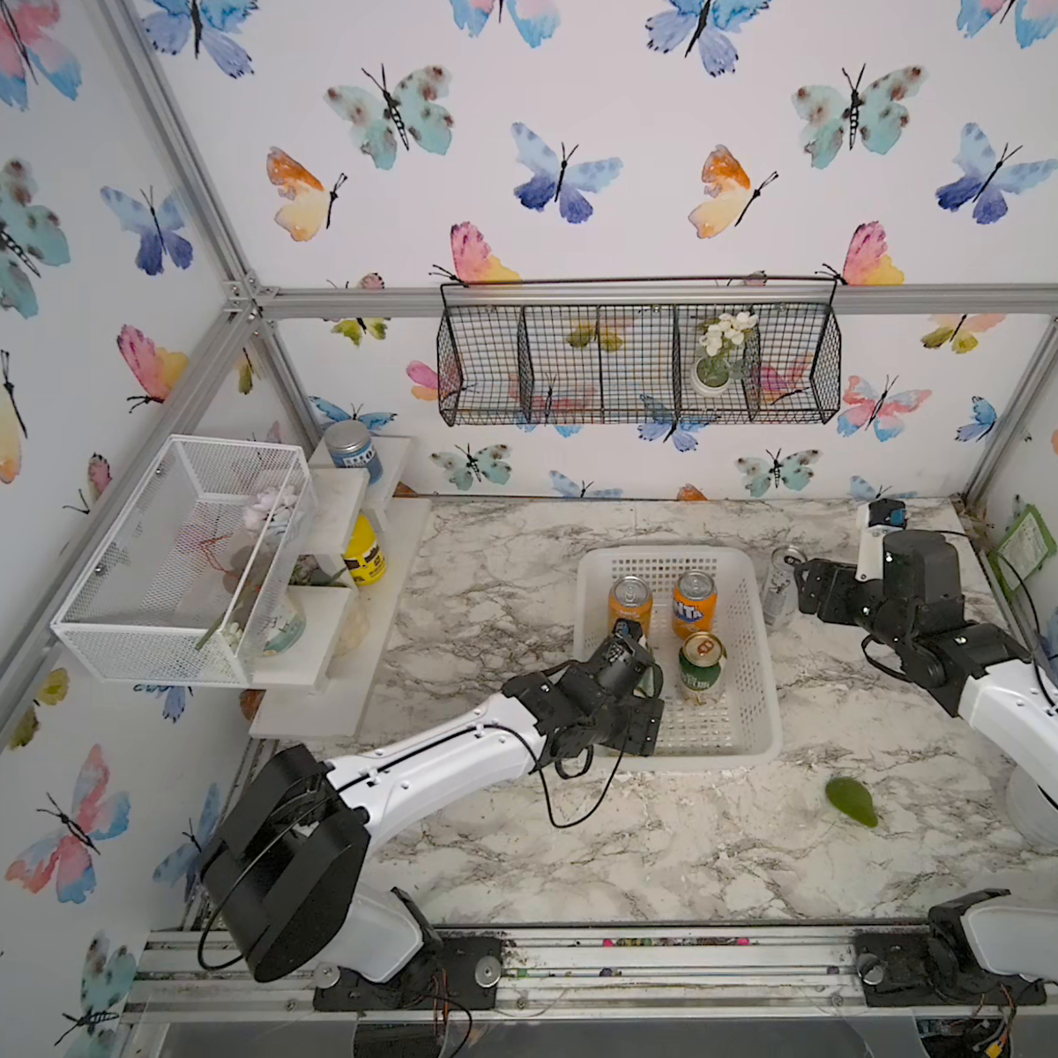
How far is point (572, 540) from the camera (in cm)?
117.7
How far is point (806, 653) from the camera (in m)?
1.03
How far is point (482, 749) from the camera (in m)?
0.54
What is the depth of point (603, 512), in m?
1.23
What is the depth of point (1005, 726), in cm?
53.7
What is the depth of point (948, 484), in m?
1.23
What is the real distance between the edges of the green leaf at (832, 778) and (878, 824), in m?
0.08
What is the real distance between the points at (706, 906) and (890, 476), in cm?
79.6
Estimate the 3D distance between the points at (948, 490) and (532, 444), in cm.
78.2
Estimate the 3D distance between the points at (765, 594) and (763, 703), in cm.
18.9
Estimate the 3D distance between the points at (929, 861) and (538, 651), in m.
0.60
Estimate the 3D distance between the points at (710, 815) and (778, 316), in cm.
70.0
